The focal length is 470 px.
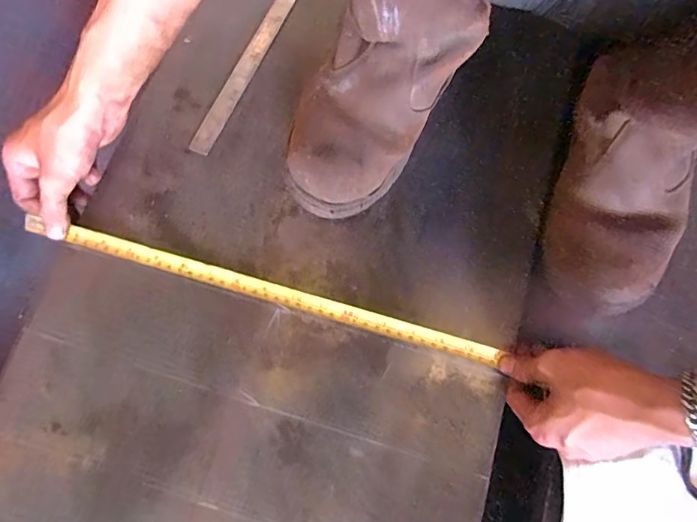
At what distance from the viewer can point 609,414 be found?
0.289 metres

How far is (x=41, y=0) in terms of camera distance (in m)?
0.584

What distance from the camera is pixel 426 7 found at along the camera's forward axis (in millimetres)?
324

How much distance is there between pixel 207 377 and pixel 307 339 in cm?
8.7

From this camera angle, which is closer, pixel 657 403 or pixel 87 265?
pixel 657 403

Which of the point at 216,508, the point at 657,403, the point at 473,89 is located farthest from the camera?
the point at 473,89

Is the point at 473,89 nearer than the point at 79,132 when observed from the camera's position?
No

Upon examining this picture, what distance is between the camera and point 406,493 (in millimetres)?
367

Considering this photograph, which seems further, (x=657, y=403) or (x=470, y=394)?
(x=470, y=394)

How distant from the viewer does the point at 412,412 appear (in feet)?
1.265

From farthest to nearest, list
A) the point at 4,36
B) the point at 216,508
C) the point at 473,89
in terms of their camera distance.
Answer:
the point at 4,36 → the point at 473,89 → the point at 216,508

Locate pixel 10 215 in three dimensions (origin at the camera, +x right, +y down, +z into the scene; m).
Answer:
(-0.455, -0.061, 0.638)

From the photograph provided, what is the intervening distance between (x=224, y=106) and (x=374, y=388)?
304mm

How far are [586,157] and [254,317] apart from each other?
313 mm

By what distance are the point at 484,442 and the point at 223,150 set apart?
1.135 feet

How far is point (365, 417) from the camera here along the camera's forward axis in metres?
0.382

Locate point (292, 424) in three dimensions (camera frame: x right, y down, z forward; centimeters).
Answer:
(-4.5, 13.1, 38.0)

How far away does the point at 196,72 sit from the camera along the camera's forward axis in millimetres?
478

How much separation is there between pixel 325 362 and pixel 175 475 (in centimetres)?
14.3

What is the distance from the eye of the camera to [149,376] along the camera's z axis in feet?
1.280

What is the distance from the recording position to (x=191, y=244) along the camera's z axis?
1.391ft

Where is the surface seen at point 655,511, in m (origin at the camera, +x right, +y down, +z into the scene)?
(0.240, 0.195, 0.371)

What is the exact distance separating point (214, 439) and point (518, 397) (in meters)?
0.240
